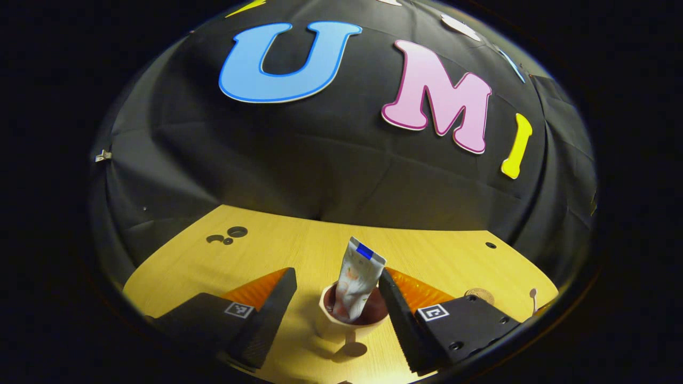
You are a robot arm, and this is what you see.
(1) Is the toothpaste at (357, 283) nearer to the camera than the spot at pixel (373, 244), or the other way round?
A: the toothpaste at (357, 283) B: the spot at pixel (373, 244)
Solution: A
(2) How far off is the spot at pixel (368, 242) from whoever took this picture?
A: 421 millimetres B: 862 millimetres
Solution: A
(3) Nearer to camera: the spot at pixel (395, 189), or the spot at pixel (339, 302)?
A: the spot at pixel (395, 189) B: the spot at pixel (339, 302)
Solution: B
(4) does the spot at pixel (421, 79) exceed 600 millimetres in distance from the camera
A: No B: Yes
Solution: A
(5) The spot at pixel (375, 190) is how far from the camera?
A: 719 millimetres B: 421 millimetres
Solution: B
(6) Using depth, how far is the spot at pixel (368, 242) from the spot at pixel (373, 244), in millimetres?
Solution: 15 millimetres
